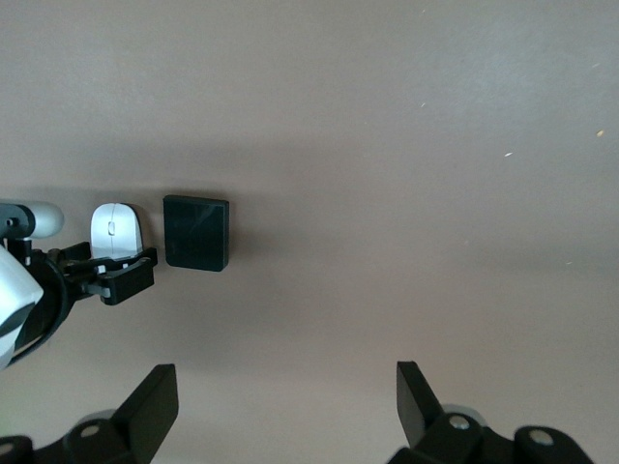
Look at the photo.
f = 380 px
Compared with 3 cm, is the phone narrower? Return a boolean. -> False
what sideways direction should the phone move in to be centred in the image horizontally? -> right
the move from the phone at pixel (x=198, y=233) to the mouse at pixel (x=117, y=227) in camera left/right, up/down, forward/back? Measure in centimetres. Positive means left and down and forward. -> 9.2, -0.7, 0.0
